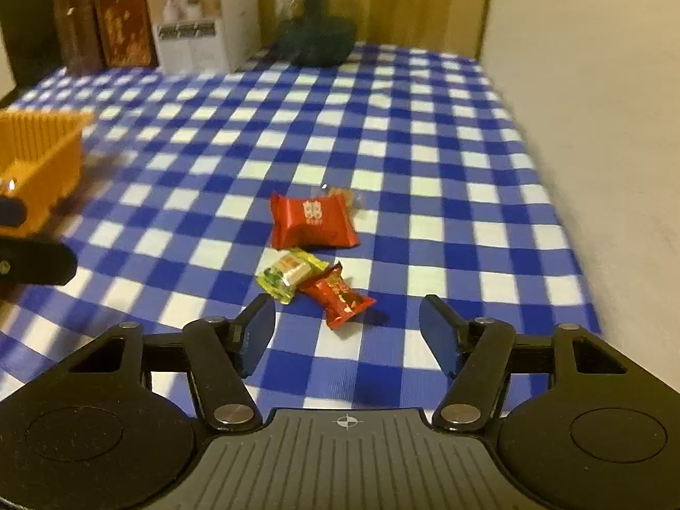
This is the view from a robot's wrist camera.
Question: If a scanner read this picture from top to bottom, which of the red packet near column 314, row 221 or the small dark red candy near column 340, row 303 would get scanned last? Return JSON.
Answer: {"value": "the small dark red candy"}

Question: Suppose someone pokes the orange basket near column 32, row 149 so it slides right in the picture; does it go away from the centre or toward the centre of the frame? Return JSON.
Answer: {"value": "toward the centre"}

